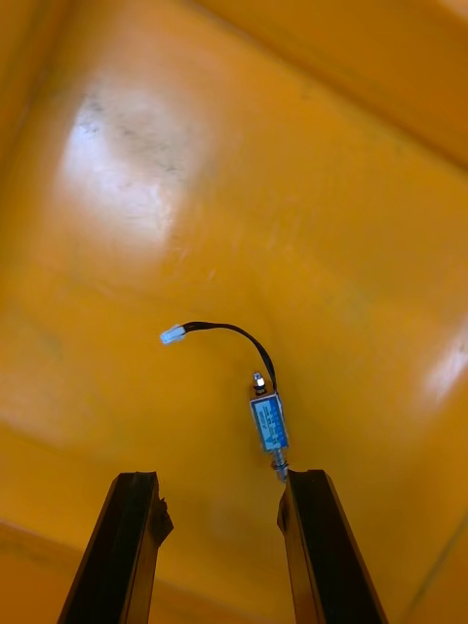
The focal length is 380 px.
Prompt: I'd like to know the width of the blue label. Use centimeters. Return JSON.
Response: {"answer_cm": 1.3}

